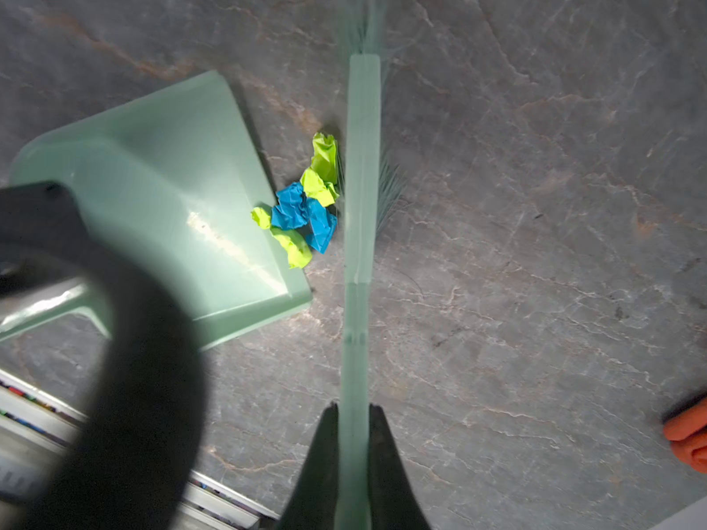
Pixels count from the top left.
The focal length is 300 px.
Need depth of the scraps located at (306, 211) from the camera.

Measured from the camera, the scraps located at (306, 211) is 19.1 centimetres away.

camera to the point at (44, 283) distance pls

The point at (44, 283) is at a depth of 10.4 centimetres.

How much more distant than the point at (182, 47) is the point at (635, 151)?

The difference in camera distance, the point at (635, 151) minus the point at (182, 47), is 3.0 centimetres.

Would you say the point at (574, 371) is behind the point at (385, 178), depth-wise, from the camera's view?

Yep

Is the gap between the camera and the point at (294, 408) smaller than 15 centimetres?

Nope

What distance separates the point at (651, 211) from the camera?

Along the camera's viewing axis, the point at (651, 211) is 20.8 centimetres out.

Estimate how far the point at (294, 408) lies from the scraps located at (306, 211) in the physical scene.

The distance from the scraps located at (306, 211) to the point at (294, 408) is 16.7 centimetres.

